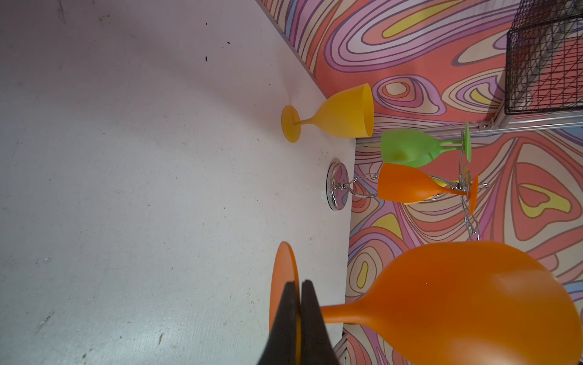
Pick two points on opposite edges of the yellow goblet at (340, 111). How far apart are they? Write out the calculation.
Physical span ≈ 18.4 cm
Edge pixels: (281, 116), (373, 109)
Span in the image = √((373 - 281)² + (116 - 109)²) = 92 px
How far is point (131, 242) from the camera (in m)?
0.211
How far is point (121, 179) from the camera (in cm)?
20.4
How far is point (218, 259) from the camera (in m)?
0.298
